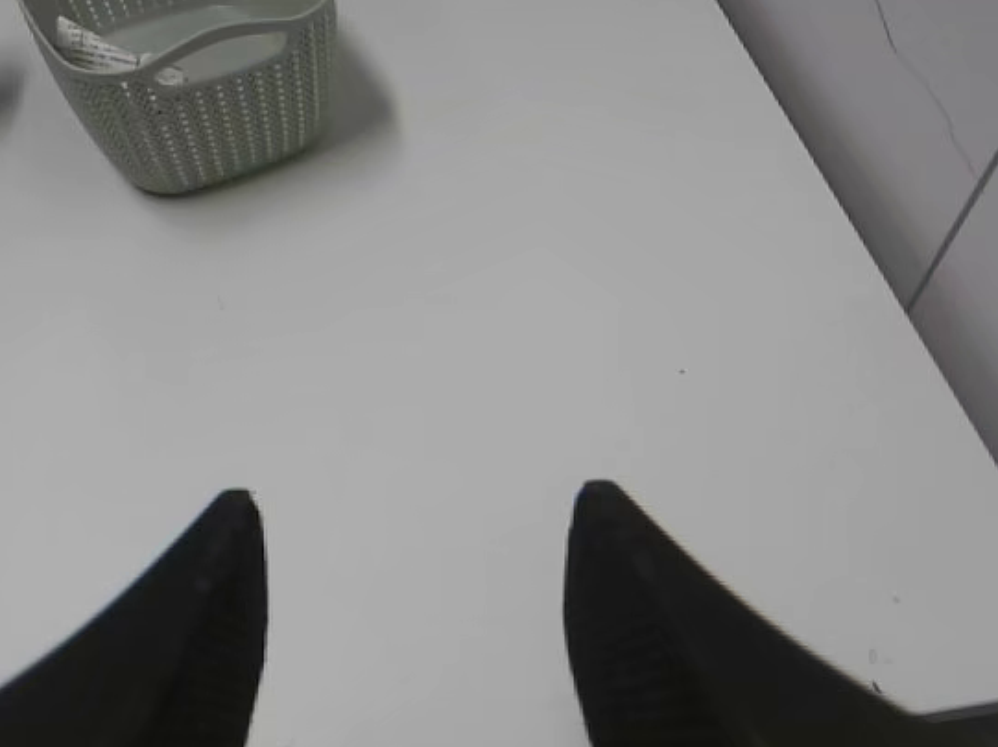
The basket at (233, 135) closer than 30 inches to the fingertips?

Yes.

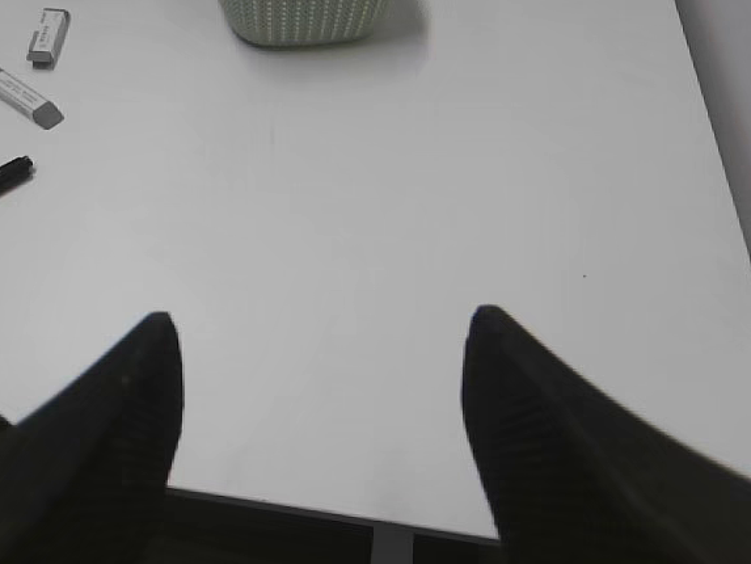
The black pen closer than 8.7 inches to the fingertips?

No.

